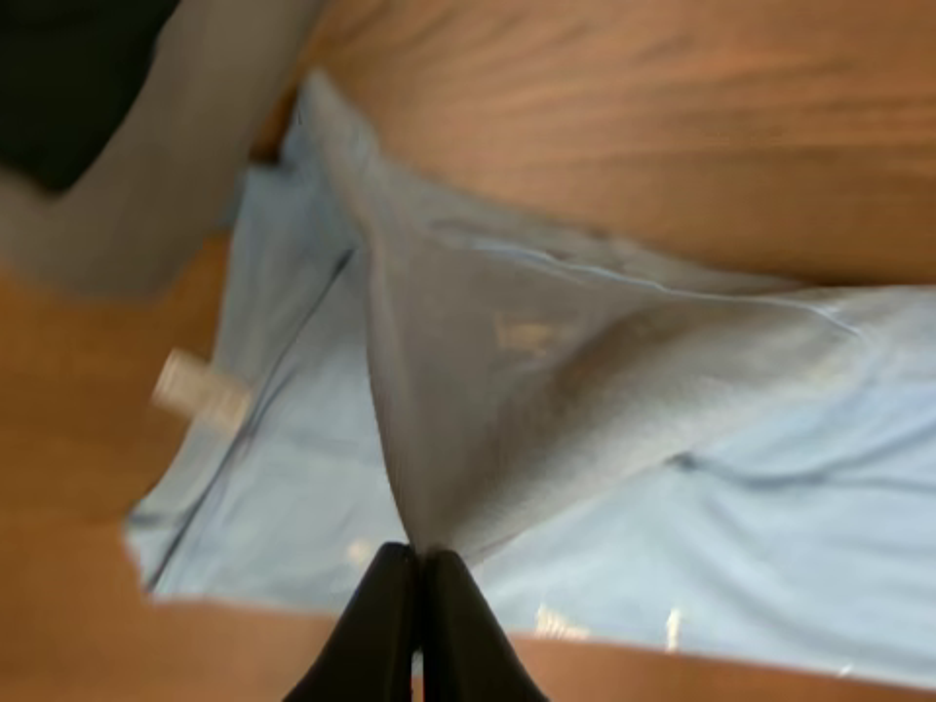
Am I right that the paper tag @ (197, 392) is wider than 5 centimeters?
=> Nope.
